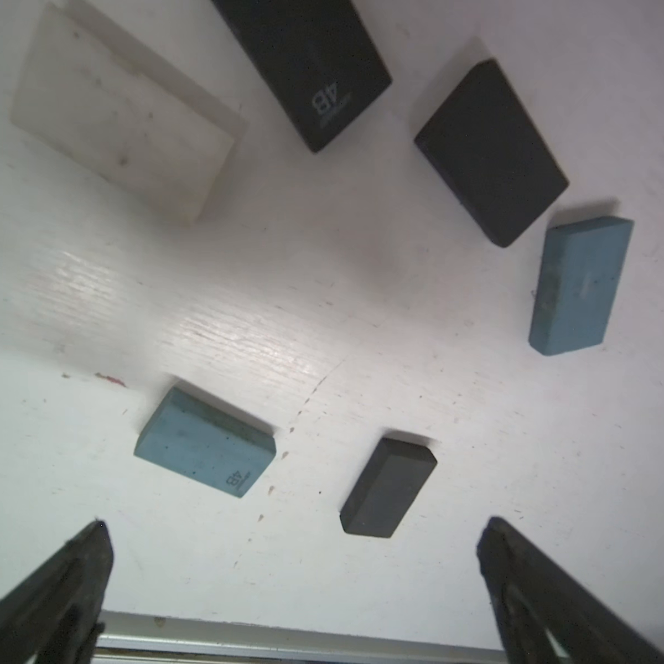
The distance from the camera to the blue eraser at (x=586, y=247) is 12.3 centimetres.
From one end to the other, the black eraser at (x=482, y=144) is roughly 4.5 centimetres.
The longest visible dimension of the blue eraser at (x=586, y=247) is 4.5 centimetres.
